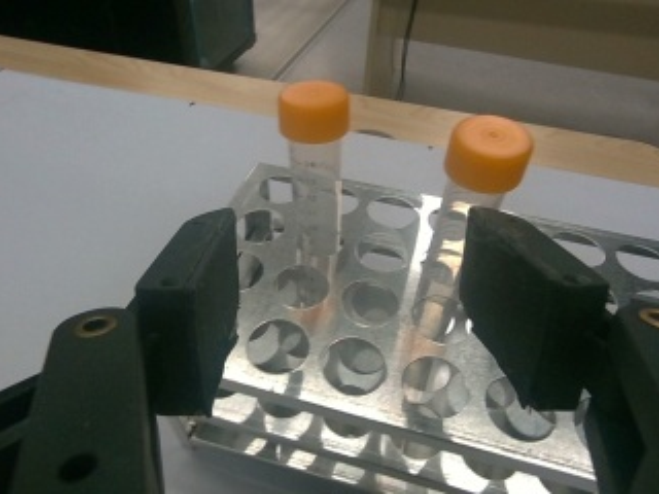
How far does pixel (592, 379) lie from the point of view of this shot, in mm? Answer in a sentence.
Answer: The camera is 74 millimeters from pixel (592, 379).
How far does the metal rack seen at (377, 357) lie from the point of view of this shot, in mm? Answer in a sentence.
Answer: The camera is 131 millimeters from the metal rack seen at (377, 357).
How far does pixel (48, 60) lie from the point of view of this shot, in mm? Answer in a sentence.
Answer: The camera is 462 millimeters from pixel (48, 60).
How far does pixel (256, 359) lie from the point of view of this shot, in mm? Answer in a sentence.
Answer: The camera is 130 millimeters from pixel (256, 359).
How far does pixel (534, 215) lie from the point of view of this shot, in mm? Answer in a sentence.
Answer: The camera is 295 millimeters from pixel (534, 215).
